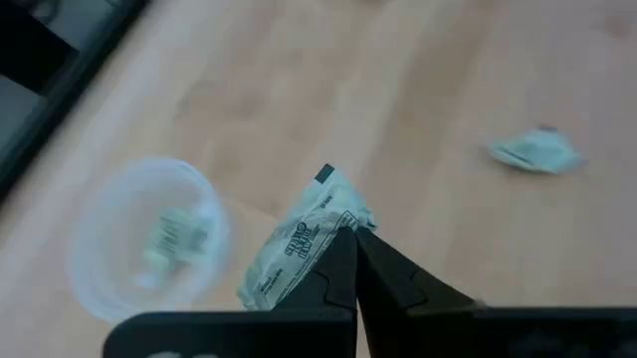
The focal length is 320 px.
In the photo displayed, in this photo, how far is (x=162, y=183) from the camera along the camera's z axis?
24.2 cm

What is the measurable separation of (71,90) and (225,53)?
0.534ft

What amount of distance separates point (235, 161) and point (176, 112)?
0.08 m

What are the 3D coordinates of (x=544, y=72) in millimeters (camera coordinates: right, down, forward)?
(164, -81, 233)

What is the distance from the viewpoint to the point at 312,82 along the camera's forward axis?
26.8cm

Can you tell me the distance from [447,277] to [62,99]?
377 mm

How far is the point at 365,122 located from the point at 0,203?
1.071 feet

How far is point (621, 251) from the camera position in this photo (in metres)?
0.19

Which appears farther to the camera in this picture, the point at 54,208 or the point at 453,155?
the point at 54,208

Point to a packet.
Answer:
(300,244)

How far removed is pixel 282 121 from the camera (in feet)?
0.85

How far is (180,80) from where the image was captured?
0.971ft

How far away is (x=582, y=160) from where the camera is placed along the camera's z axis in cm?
20.7

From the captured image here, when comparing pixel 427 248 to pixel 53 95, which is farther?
pixel 53 95

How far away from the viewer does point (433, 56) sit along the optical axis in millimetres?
255

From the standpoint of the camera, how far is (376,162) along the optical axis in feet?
0.76

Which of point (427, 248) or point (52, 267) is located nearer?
point (427, 248)

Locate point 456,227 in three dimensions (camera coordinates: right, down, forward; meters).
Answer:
(0.087, 0.029, 0.207)
